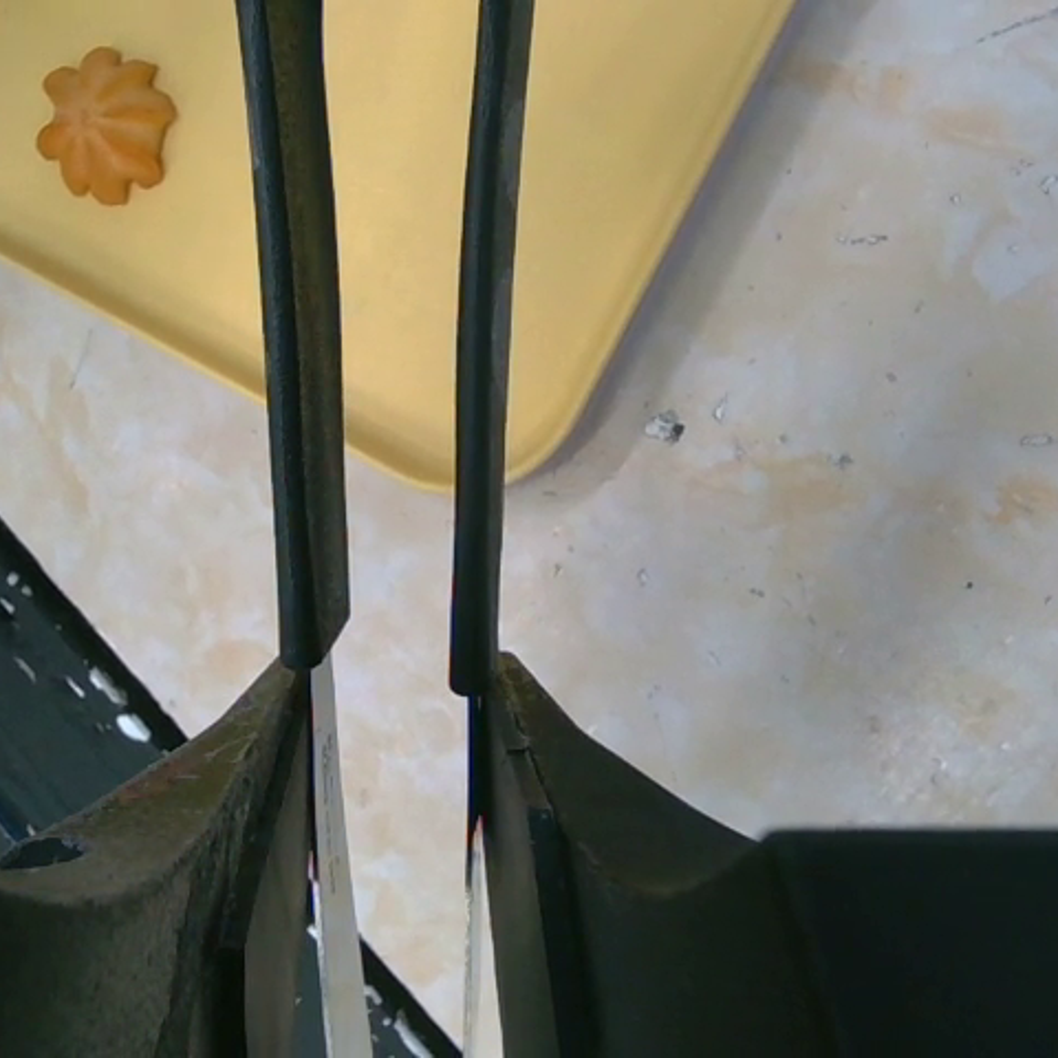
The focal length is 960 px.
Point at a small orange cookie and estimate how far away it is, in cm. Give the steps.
Pixel: (102, 137)
Edge pixels: (55, 114), (163, 138)
Size in pixels = sqrt((163 - 55)^2 + (138 - 114)^2) = 111 px
Actual size: about 3.3 cm
Distance from the camera = focal length * actual size / size in pixels = 960 * 3.3 / 111 = 28.5 cm
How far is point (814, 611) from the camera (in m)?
0.237
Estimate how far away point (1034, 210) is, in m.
0.218
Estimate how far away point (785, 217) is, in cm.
23.5
